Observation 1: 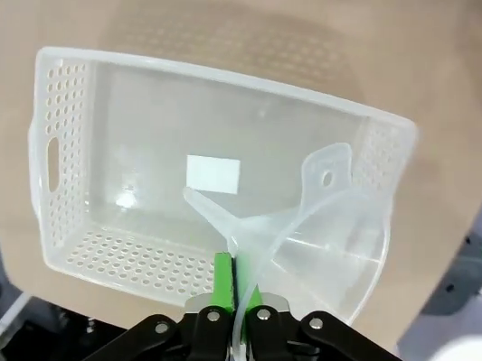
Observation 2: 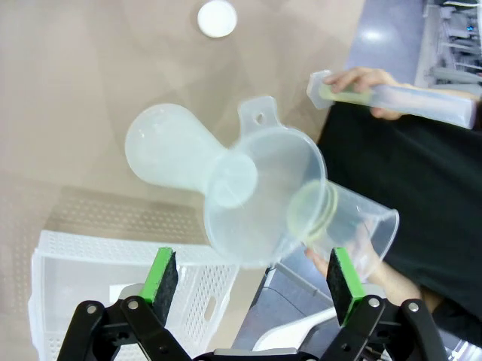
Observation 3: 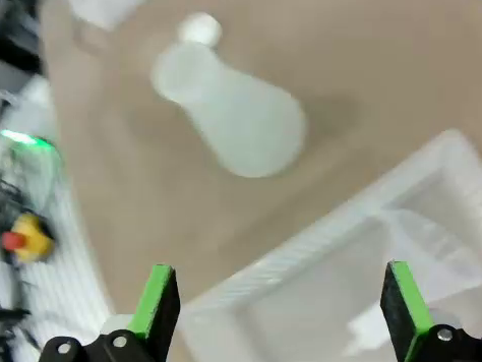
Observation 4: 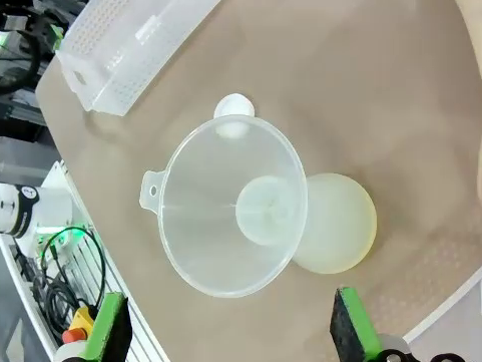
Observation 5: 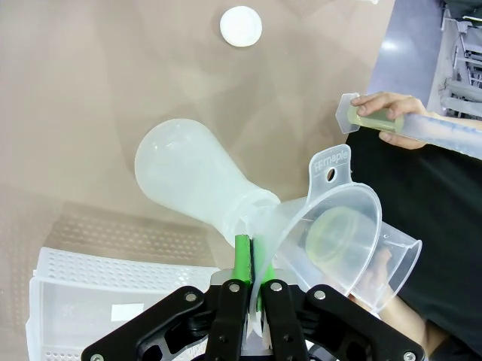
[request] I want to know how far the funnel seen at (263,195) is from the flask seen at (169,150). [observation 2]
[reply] 7.2 inches
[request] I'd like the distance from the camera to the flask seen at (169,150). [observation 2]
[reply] 13.8 inches
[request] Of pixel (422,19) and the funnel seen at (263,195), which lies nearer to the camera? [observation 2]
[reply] the funnel seen at (263,195)
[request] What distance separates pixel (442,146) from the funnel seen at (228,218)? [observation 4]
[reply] 9.7 inches
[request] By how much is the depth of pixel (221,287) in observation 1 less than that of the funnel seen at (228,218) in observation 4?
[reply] 4.9 inches
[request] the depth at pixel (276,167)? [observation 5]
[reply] 16.4 inches
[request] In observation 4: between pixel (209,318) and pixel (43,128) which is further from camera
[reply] pixel (43,128)
